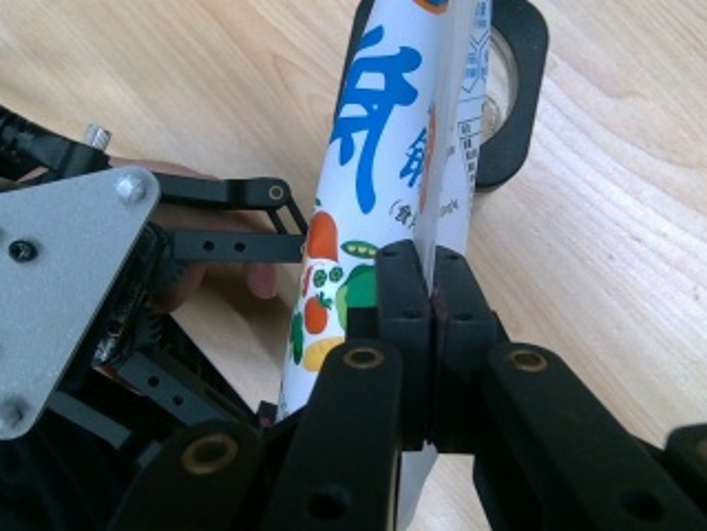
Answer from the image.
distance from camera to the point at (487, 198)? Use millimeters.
254
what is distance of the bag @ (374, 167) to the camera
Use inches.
5.8
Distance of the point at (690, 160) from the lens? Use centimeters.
24.2
